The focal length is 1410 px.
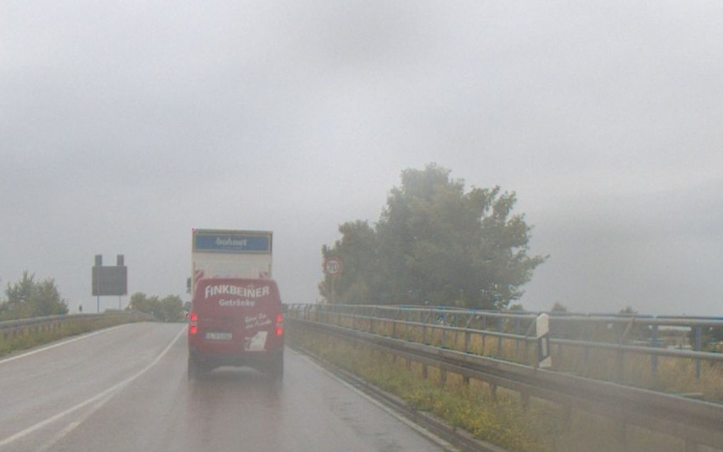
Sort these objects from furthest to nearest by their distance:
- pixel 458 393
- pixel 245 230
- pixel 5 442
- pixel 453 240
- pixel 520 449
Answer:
pixel 453 240 → pixel 245 230 → pixel 458 393 → pixel 5 442 → pixel 520 449

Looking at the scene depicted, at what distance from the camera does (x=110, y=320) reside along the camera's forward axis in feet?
246

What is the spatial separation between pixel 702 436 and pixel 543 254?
44447 mm

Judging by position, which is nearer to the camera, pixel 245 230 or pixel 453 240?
pixel 245 230

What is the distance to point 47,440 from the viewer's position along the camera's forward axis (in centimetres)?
1501

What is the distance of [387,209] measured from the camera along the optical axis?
65.4 m

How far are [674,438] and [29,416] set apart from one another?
346 inches

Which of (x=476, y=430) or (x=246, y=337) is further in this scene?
(x=246, y=337)

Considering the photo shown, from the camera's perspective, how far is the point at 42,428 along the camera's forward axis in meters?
16.6

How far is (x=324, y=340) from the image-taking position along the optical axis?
41.7 m

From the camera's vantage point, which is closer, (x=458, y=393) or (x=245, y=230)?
(x=458, y=393)

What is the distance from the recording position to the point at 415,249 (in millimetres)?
62855

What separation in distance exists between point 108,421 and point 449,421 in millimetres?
4269

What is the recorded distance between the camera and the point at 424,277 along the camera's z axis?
63857 millimetres

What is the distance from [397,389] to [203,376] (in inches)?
176

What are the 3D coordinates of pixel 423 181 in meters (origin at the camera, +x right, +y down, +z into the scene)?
(2.78, -1.92, 64.53)

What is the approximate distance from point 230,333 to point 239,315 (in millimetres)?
377

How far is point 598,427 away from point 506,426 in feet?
3.61

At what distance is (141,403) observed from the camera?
2054 cm

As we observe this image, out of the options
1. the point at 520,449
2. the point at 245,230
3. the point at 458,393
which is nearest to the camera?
the point at 520,449

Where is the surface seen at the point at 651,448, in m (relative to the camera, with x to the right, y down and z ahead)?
(2.73, 2.00, 13.38)

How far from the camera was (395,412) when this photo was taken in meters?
19.9

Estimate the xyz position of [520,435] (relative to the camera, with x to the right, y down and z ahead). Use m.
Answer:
(1.62, 2.04, 14.39)
